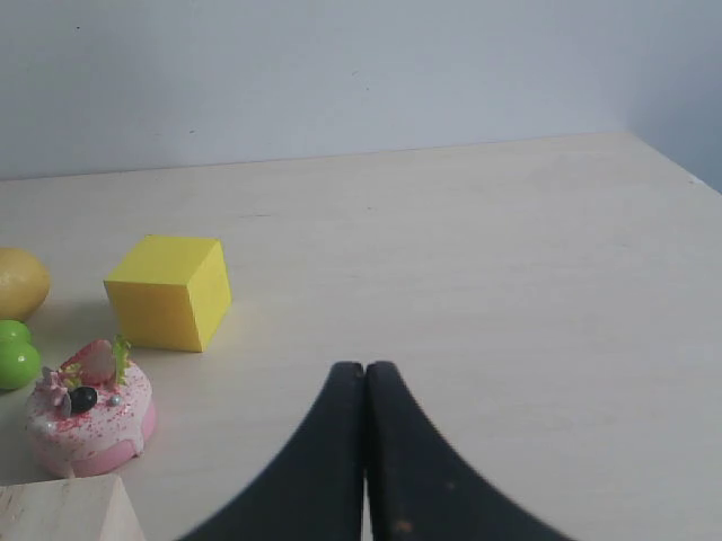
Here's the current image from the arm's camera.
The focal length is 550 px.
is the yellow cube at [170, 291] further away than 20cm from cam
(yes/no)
yes
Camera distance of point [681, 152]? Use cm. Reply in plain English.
About 75.0cm.
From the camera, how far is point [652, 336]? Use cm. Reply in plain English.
Maybe 39.3cm.
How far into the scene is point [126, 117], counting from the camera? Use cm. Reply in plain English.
Point [126, 117] sits about 63.3cm away.
